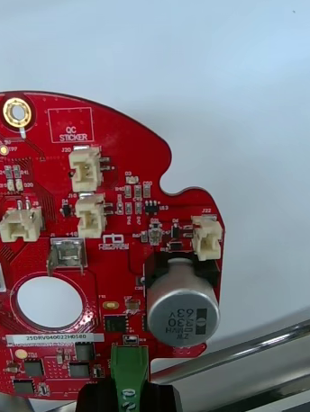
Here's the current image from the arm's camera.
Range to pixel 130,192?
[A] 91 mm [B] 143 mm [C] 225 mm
A
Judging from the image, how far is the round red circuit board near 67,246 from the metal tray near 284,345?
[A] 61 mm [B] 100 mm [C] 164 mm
C
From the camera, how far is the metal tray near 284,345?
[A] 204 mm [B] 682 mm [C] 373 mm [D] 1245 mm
A
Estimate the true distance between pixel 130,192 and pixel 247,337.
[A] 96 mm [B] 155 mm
B
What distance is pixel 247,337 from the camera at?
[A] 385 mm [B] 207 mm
B
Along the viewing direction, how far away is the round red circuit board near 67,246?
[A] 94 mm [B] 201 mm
A
